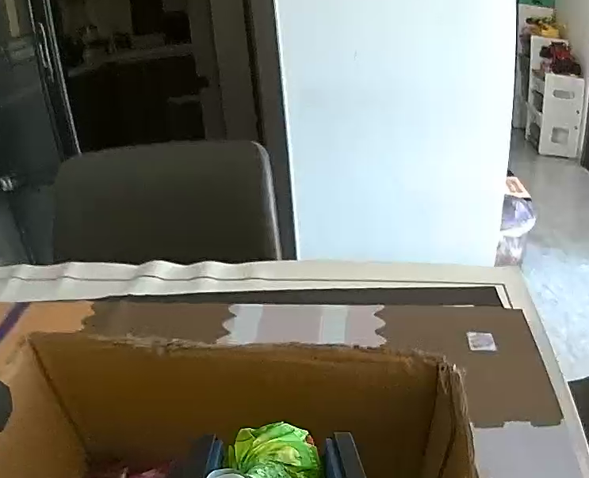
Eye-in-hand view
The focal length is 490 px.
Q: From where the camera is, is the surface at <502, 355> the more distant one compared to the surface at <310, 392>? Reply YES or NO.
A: YES
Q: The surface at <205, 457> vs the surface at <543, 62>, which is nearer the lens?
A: the surface at <205, 457>
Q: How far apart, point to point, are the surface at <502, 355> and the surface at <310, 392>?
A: approximately 26.5 centimeters
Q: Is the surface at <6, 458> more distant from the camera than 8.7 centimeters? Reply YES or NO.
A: YES
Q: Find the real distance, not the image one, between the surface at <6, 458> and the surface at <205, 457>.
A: approximately 18.6 centimeters
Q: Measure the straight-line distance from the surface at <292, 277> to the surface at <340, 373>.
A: approximately 34.0 centimeters
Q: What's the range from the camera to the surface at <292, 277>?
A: approximately 55.7 centimeters
